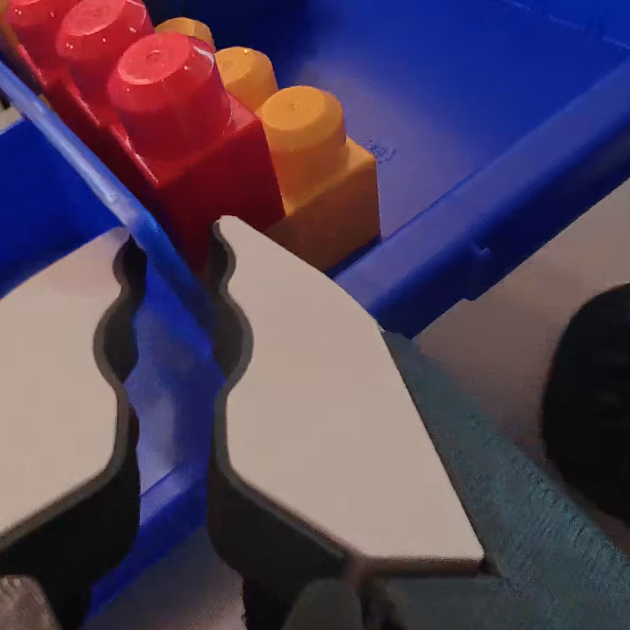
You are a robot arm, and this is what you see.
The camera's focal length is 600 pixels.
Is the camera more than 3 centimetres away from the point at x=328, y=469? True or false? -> true
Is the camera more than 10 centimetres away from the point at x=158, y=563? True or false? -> true
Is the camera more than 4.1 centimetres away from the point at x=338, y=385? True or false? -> true
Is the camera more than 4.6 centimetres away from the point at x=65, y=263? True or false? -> true
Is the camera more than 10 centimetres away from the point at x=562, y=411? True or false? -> true
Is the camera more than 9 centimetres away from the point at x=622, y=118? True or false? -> true
